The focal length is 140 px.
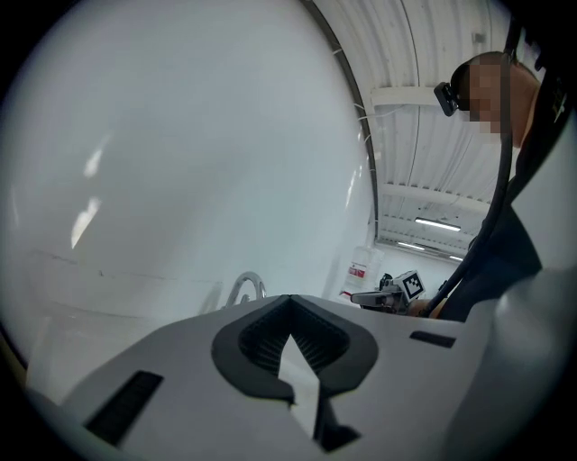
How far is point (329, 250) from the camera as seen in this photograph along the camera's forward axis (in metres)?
1.11

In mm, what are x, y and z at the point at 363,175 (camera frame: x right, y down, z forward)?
(1053, -790, 1694)

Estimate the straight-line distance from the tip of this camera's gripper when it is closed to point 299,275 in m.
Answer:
0.72

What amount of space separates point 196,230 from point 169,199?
0.10m

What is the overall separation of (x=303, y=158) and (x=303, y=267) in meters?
0.61

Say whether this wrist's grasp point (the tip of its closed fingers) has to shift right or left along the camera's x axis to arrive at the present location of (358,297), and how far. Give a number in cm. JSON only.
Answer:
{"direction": "right", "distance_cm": 17.1}

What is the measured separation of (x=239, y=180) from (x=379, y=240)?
738.1cm

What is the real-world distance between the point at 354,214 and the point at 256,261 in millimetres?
1491

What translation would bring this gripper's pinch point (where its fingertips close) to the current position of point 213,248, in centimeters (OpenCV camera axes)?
(-22.8, -0.1, 25.7)

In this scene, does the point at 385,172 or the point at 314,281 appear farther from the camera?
the point at 385,172

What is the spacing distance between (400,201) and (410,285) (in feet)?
11.72

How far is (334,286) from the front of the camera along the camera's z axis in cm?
157.0

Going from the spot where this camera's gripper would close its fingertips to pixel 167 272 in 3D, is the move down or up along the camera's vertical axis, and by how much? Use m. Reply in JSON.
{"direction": "down", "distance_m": 0.051}

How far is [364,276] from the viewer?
998mm

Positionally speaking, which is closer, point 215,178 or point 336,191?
point 215,178

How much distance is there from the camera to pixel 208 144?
292 mm

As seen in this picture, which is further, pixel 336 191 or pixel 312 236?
pixel 336 191

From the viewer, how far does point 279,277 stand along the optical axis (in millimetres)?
646

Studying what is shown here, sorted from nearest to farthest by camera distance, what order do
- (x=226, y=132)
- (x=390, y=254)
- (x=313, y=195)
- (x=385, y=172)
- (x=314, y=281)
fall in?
(x=226, y=132)
(x=313, y=195)
(x=314, y=281)
(x=385, y=172)
(x=390, y=254)

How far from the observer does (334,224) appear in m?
1.10

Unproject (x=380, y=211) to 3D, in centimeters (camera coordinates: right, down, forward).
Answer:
(264.7, -57.9, 346.4)

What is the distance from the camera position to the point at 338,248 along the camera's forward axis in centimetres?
131.6

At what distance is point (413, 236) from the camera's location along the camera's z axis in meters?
4.41

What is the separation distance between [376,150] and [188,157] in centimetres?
219.5

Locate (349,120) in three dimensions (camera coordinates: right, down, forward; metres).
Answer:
(0.569, -1.046, 1.007)

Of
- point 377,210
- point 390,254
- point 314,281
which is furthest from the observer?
point 390,254

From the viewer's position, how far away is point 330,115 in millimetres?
731
